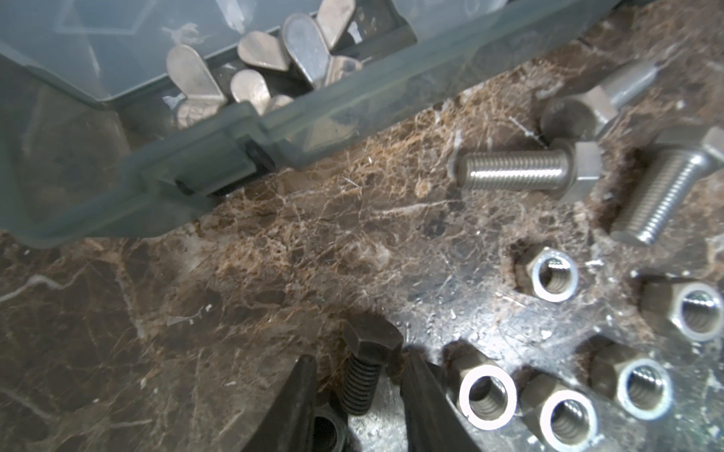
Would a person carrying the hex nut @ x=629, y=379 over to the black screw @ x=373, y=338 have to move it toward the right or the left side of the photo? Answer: Left.
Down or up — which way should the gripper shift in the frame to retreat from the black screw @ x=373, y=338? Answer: Down.
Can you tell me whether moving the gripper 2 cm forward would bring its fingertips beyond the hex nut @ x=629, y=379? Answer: Yes.
